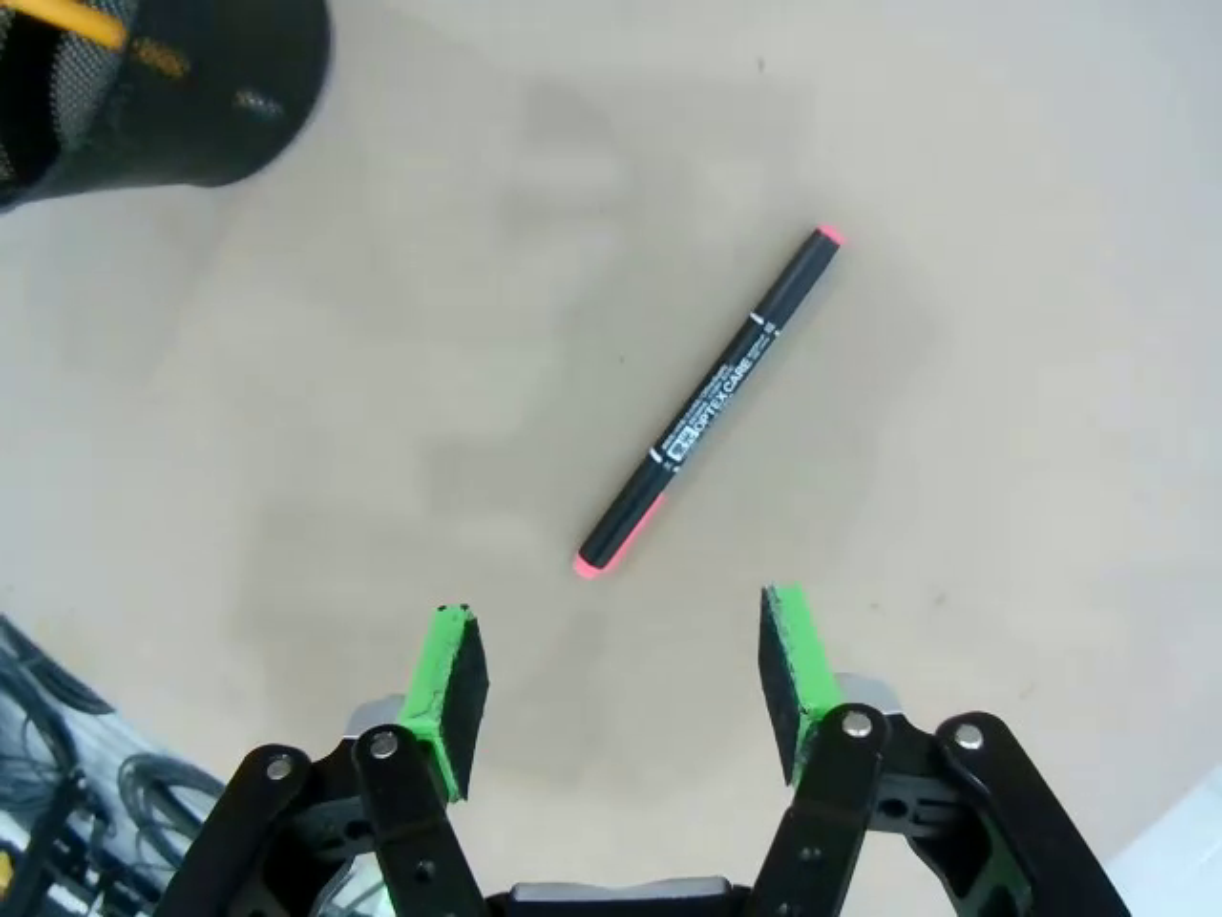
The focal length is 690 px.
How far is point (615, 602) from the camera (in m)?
0.239
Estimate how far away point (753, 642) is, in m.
0.245
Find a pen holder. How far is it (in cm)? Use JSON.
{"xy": [205, 86], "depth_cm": 12.2}
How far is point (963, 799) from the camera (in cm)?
8.4
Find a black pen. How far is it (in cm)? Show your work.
Position in the image: (638, 501)
Endpoints: (584, 576), (833, 229)
Apparent size = √((833 − 584)² + (576 − 229)²) = 427 px
True size ≈ 13.3 cm
Depth = focal length × true size / apparent size = 690 × 13.3 / 427 = 21.5 cm
